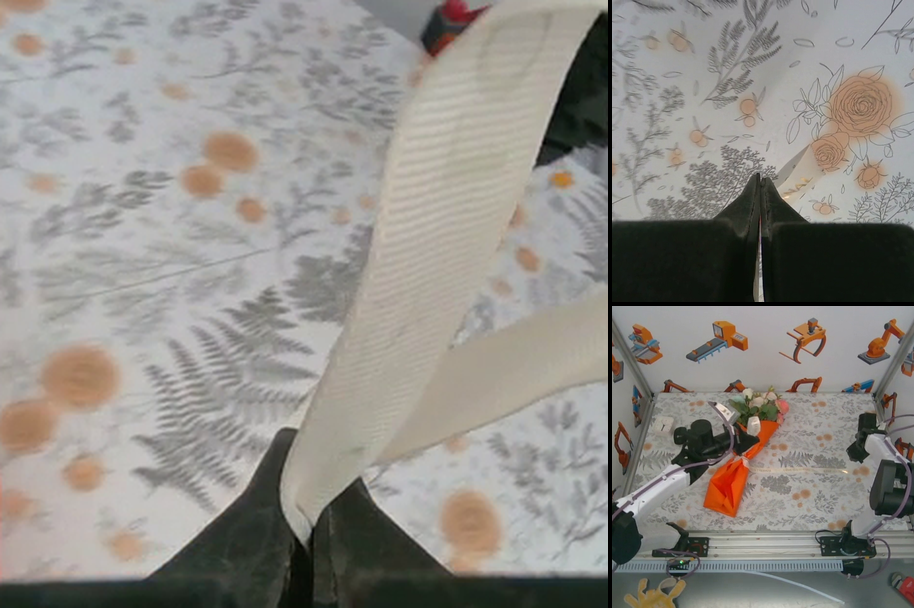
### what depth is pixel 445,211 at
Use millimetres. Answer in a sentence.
The camera is 79 millimetres from pixel 445,211.

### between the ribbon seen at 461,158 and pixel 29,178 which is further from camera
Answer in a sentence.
The more distant is pixel 29,178.

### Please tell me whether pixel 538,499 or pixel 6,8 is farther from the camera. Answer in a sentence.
Pixel 6,8 is further.

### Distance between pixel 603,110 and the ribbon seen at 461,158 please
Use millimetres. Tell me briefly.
roughly 436 millimetres

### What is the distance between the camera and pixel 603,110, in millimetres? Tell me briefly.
Somewhere near 467 millimetres.

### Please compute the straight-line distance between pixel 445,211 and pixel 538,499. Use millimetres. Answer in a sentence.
My estimate is 427 millimetres.

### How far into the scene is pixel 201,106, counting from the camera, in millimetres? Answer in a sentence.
That's 576 millimetres.

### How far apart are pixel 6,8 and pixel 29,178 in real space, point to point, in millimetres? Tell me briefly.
~167 millimetres

